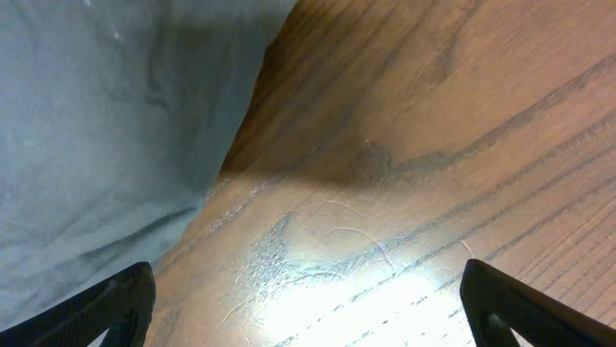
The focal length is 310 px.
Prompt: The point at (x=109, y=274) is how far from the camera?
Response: ~16.3 centimeters

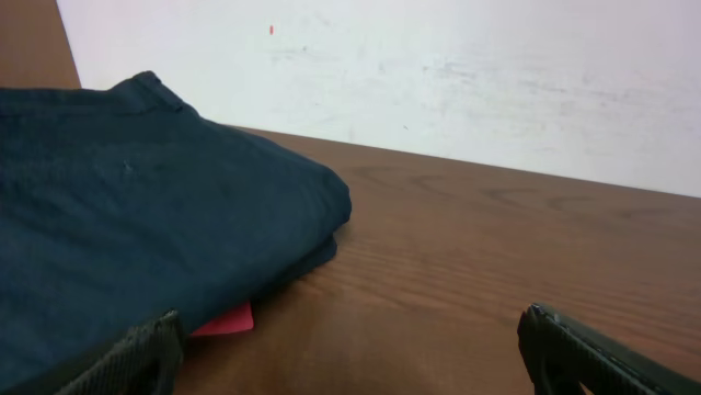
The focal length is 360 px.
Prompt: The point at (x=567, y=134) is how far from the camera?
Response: ~55.3 centimeters

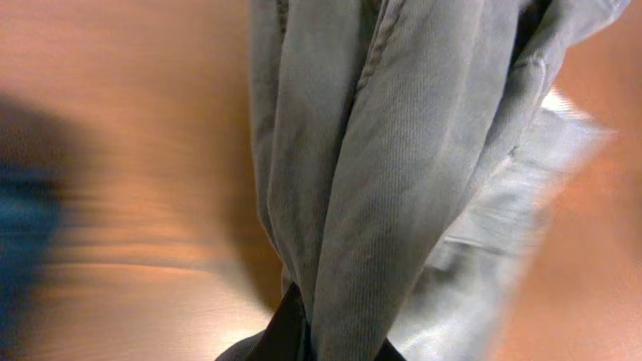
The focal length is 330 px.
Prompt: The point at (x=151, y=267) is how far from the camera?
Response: ~23.8 centimeters

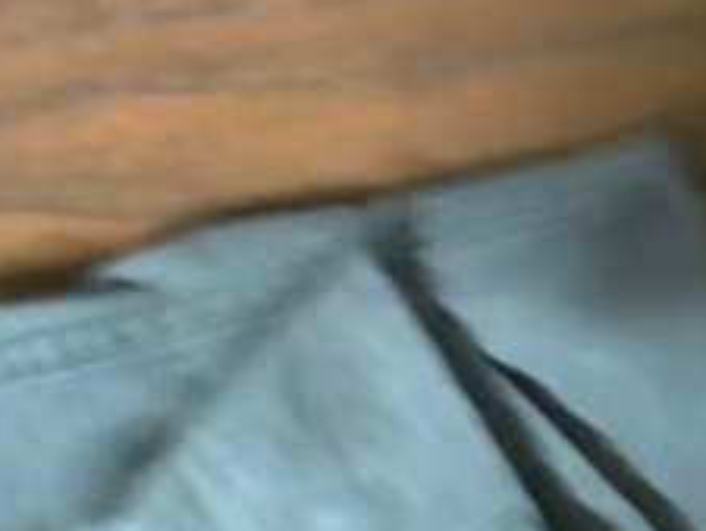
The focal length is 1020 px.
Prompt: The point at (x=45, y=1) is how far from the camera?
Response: ~22.0 centimeters

